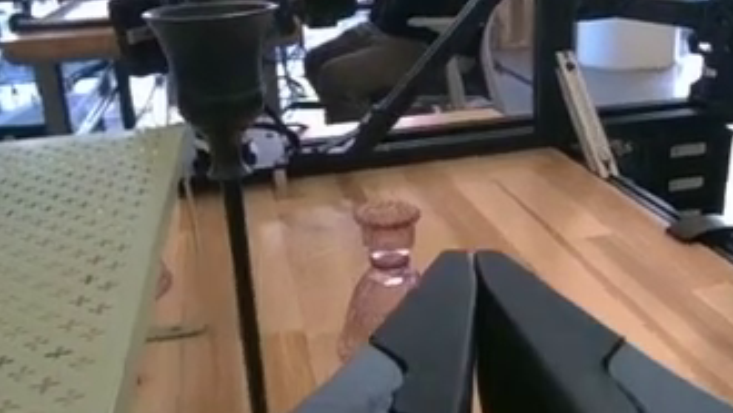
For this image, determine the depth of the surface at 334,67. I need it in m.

2.157 meters.

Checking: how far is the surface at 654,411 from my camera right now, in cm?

6.0 centimeters.

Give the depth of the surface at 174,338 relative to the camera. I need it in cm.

51.1 centimeters.

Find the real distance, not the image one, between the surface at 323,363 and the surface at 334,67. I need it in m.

1.768 meters.

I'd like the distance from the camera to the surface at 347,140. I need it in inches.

32.9 inches.

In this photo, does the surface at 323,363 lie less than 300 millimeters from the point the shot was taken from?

Nope.

